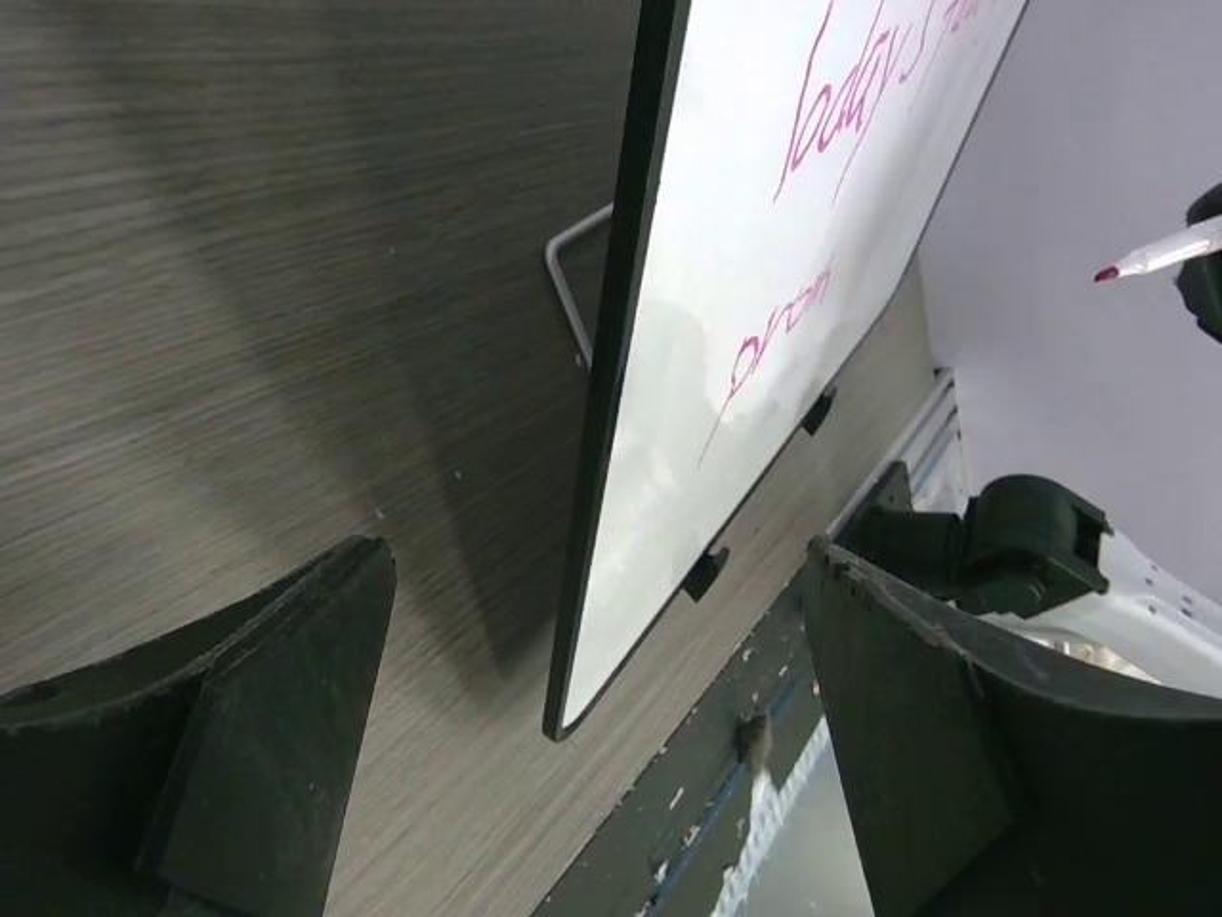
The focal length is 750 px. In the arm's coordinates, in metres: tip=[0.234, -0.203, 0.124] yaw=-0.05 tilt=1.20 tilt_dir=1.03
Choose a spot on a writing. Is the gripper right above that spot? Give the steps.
Writing: pixel (833, 109)
Spot straight below the gripper: (306, 545)
Offset right in the picture ≈ 0.059 m
Offset up in the picture ≈ 0.109 m
Picture right, in the arm's axes = (cos(yaw), sin(yaw)) = (cos(-0.05), sin(-0.05)) = (0.999, -0.050)
Picture up, in the arm's axes = (-sin(yaw), cos(yaw)) = (0.050, 0.999)
Move = offset right * picture right + offset up * picture up = 0.059 * (0.999, -0.050) + 0.109 * (0.050, 0.999) = (0.064, 0.106) m
Goal = tip + move = (0.234, -0.203) + (0.064, 0.106) = (0.298, -0.097) m
Distance to move = sqrt(0.064^2 + 0.106^2) = 0.124 m
Lined up (within 0.02 m)? 0.124 >= 0.02, so no
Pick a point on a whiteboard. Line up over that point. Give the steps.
Whiteboard: pixel (795, 128)
Spot straight below the gripper: (306, 545)
Offset right in the picture ≈ 0.035 m
Offset up in the picture ≈ 0.094 m
Picture right, in the arm's axes = (cos(yaw), sin(yaw)) = (cos(-0.05), sin(-0.05)) = (0.999, -0.050)
Picture up, in the arm's axes = (-sin(yaw), cos(yaw)) = (0.050, 0.999)
Move = offset right * picture right + offset up * picture up = 0.035 * (0.999, -0.050) + 0.094 * (0.050, 0.999) = (0.040, 0.092) m
Goal = tip + move = (0.234, -0.203) + (0.040, 0.092) = (0.274, -0.111) m
Distance to move = sqrt(0.040^2 + 0.092^2) = 0.100 m
Already lined up (within 0.02 m)? 0.100 >= 0.02, so no
